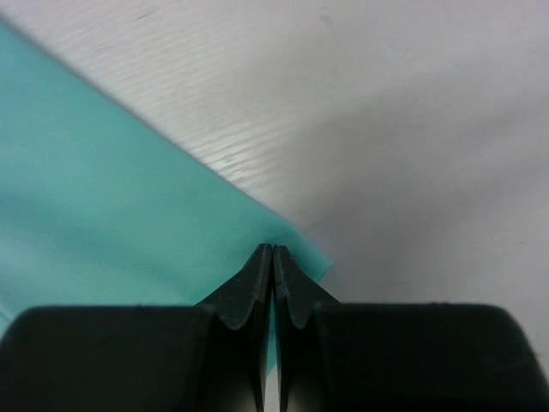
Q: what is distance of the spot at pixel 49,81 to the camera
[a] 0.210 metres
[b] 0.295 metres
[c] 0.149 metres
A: c
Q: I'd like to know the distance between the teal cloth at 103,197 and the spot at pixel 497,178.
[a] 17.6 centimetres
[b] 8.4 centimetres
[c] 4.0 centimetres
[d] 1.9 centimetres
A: a
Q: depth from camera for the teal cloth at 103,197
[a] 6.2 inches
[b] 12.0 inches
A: a
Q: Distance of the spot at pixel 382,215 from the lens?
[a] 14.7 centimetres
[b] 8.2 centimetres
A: a
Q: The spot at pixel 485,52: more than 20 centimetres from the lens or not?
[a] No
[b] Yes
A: a
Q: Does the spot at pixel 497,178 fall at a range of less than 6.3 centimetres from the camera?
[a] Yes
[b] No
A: b
